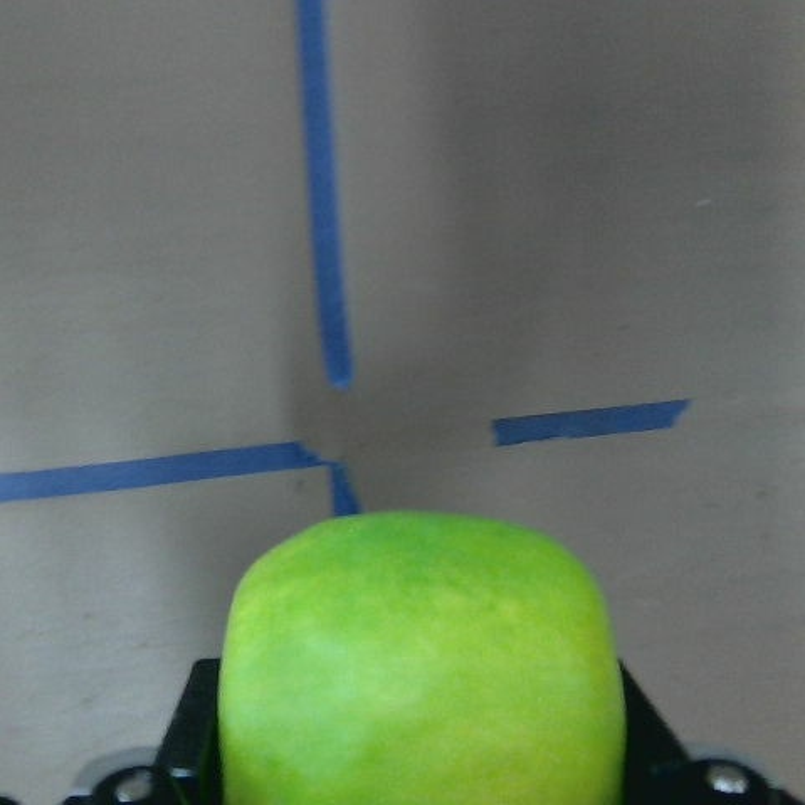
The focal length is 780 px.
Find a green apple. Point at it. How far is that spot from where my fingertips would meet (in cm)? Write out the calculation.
Where the fingertips would meet: at (412, 683), depth ≈ 16.0 cm
Green apple: at (420, 657), depth ≈ 11.8 cm
Ahead = object depth − fingertip depth = 11.8 − 16.0 = -4.2 cm
Right of the fingertips ≈ -0.2 cm
Down from the fingertips ≈ -1.9 cm
Straight-line distance = √(ahead² + right² + down²) = √((-4.2)² + (-0.2)² + (-1.9)²) = 4.6 cm
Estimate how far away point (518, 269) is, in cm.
27.4
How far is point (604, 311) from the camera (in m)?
0.28
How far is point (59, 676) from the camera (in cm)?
28.4
